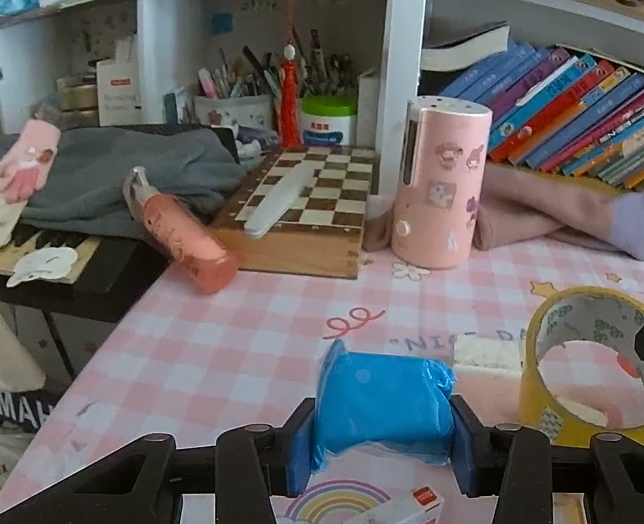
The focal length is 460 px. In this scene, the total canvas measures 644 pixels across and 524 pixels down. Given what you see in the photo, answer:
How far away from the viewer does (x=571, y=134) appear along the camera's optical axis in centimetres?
59.3

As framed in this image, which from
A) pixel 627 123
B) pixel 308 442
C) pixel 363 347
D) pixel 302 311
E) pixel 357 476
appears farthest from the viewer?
pixel 627 123

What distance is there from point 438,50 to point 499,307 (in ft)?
1.148

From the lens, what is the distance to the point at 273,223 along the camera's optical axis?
43.6 cm

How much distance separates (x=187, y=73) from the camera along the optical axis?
0.785 metres

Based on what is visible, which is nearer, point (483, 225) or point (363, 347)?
point (363, 347)

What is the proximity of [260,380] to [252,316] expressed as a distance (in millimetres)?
77

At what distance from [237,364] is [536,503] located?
0.991 ft

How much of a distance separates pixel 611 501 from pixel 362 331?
32.1 centimetres

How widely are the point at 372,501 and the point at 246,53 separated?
71.1 cm

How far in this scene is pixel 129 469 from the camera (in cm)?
8.4

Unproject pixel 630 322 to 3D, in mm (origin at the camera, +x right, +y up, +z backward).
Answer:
(157, -29, -198)

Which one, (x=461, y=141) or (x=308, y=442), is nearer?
(x=308, y=442)

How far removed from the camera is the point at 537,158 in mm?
624

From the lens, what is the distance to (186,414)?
0.301m

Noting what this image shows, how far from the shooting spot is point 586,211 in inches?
19.52

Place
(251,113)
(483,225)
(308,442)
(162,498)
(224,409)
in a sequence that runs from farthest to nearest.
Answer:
(251,113) → (483,225) → (224,409) → (308,442) → (162,498)

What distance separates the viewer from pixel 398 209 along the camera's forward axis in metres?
0.462

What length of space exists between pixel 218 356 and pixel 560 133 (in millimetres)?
558

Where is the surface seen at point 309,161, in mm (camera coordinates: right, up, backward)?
(-17, 130, -597)

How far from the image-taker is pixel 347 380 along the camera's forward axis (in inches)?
4.83

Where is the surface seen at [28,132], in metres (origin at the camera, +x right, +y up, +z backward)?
(-0.440, 0.195, -0.570)

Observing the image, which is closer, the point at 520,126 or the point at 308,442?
the point at 308,442
